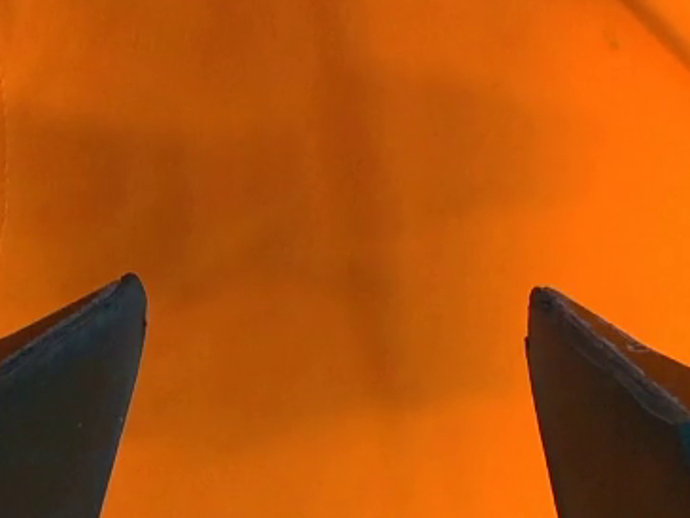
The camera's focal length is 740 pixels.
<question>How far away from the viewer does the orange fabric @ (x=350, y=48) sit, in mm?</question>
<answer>178</answer>
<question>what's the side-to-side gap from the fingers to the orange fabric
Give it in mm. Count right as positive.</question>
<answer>2</answer>
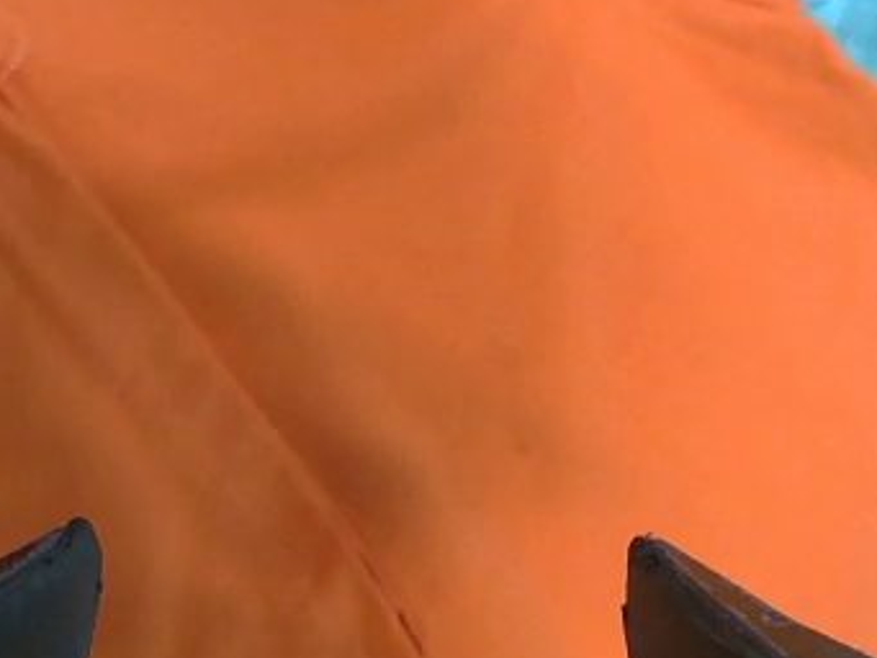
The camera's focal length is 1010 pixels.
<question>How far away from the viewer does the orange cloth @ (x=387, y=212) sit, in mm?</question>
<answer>207</answer>
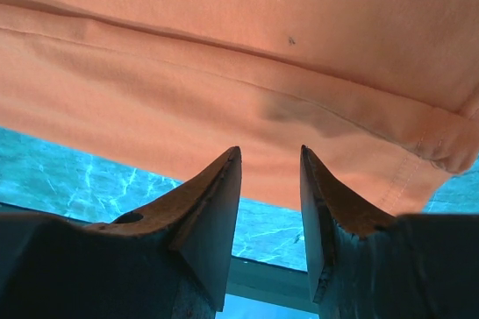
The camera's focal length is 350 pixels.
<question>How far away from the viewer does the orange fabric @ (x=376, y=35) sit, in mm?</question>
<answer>122</answer>
